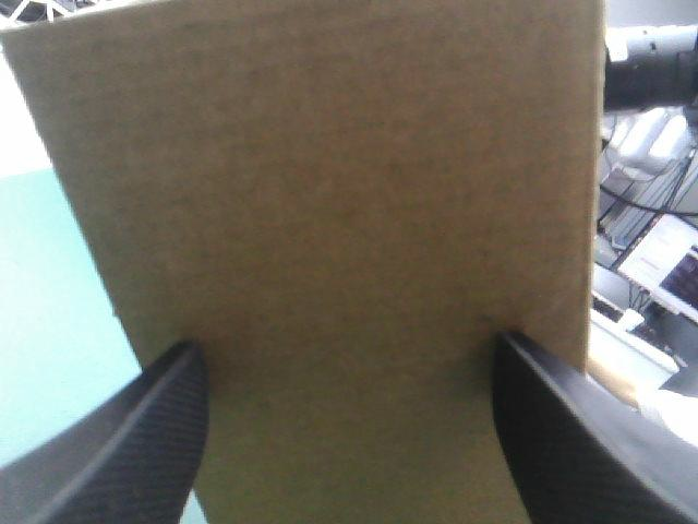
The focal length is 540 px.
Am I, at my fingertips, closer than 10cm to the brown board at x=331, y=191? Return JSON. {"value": true}
